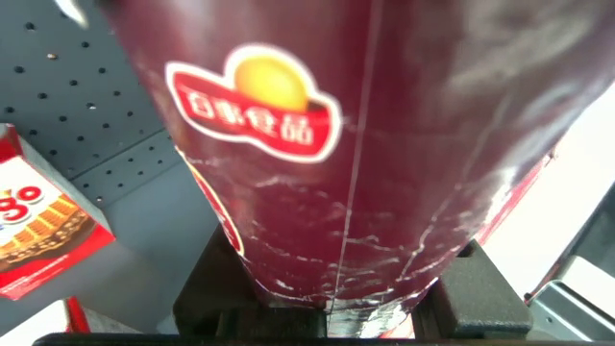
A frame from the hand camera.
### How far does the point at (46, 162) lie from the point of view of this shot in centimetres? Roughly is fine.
It's roughly 27 cm from the lens.

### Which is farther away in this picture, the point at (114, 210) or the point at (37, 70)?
I'd go with the point at (114, 210).

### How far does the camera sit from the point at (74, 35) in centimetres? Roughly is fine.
24 cm, roughly.

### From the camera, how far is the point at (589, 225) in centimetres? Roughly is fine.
About 43 cm.

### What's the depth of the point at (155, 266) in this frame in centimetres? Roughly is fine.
Estimated at 30 cm.

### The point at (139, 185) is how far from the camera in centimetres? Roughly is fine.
Roughly 36 cm.

